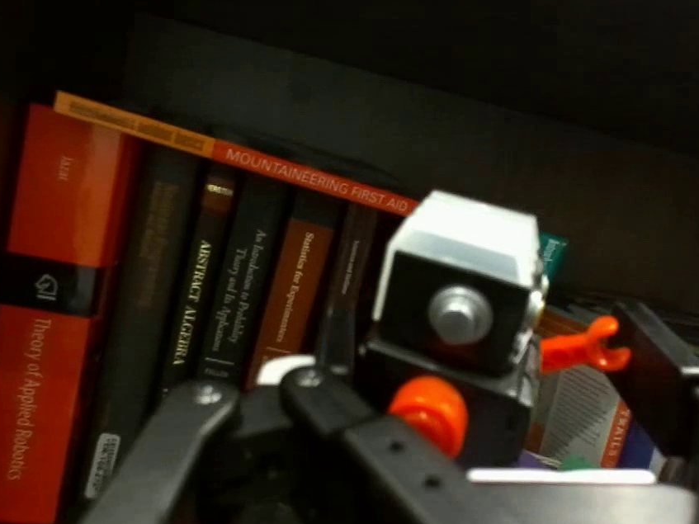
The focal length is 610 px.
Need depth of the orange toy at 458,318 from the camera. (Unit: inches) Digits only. 4.6
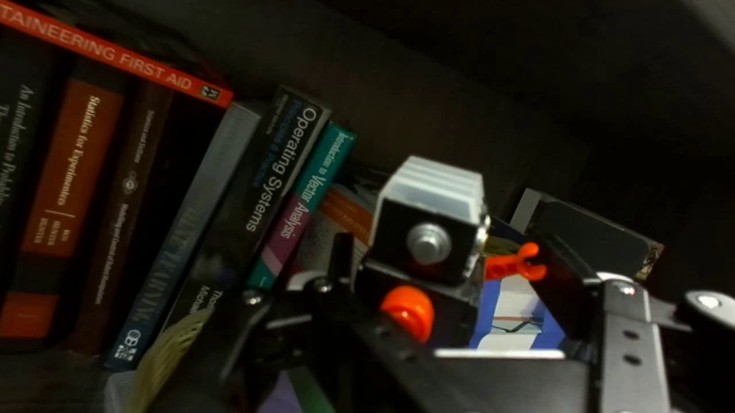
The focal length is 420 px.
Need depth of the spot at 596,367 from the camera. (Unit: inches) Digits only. 3.2
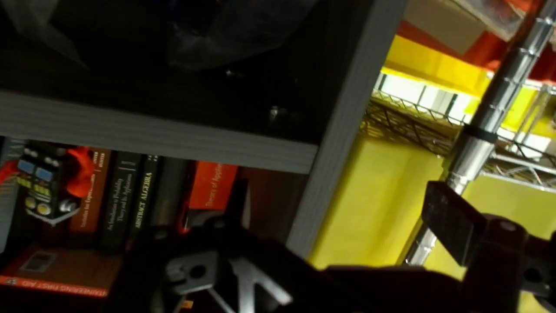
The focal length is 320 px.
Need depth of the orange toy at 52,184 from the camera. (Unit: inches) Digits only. 9.2
